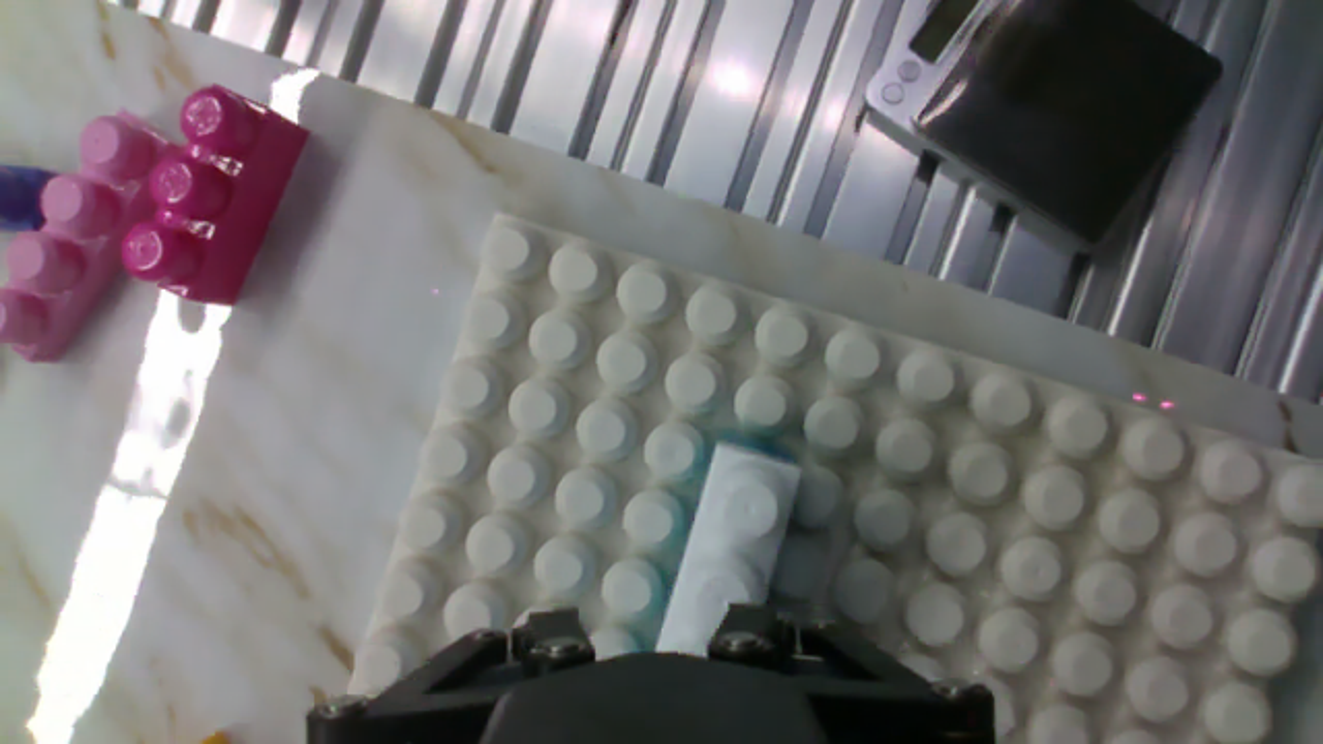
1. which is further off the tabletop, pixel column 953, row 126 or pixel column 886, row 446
pixel column 886, row 446
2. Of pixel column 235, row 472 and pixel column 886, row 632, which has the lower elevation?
pixel column 235, row 472
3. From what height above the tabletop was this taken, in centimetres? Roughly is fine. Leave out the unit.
44
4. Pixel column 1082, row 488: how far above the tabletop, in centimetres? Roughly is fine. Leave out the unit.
4
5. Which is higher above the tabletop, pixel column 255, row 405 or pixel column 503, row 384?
pixel column 503, row 384
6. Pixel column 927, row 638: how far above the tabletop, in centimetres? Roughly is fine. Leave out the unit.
3
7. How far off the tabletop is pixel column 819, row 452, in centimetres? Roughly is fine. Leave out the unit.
3
